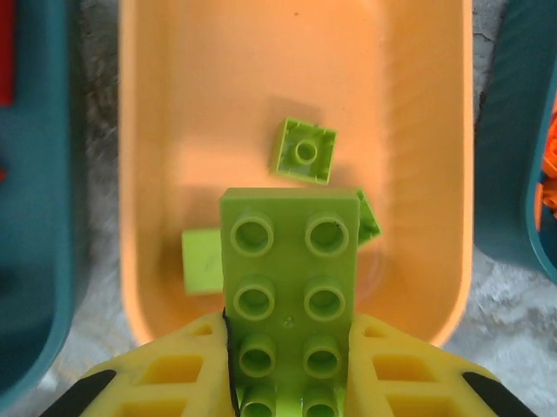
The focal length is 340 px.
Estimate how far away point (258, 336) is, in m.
0.080
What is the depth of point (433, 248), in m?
0.183
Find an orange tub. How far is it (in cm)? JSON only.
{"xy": [218, 69], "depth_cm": 20.1}
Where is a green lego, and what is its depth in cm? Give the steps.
Pixel: (289, 239)
Edge pixels: (225, 302), (353, 302)
Size in the image = 353 − 225 = 128 px
Physical size ≈ 3.0 cm
Distance = focal length × physical size ÷ size in the image = 340 × 3.0 ÷ 128 = 8.0 cm
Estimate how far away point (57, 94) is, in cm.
12.8
